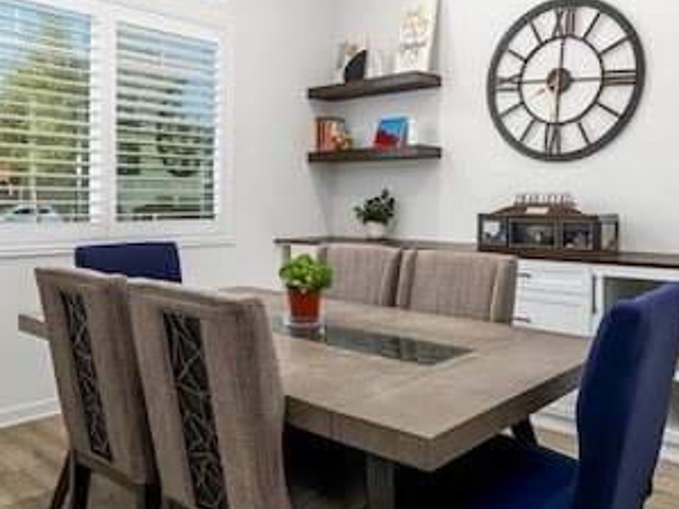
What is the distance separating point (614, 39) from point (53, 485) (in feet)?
11.5

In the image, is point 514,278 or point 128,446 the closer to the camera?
point 128,446

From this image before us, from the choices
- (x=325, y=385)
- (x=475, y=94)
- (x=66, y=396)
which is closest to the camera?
(x=325, y=385)

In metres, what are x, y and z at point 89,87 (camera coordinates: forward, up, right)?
(3.67, 0.95, -1.42)

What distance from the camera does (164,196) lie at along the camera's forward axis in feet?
13.5

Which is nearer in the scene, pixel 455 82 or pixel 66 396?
pixel 66 396

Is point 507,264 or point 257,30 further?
point 257,30

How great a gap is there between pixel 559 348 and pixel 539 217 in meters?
1.62

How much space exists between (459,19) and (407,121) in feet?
2.48

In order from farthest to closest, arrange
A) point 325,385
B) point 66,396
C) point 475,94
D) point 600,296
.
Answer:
point 475,94, point 600,296, point 66,396, point 325,385

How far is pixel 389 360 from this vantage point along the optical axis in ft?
6.20

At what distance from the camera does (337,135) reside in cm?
485

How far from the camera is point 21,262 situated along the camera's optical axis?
3474mm

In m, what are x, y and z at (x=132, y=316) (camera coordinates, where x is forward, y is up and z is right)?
(1.72, -0.16, -0.54)

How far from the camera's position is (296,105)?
478 cm

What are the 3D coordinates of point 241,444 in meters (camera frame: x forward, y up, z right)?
(1.52, -0.42, -0.22)

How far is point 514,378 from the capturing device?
1.69 metres

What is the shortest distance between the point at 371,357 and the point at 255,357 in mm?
531

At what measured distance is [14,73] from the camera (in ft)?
11.0

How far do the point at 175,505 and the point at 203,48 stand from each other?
3.17m

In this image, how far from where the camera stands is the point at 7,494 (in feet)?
8.88

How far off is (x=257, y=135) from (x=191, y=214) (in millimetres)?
757

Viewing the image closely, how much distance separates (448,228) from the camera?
14.3ft
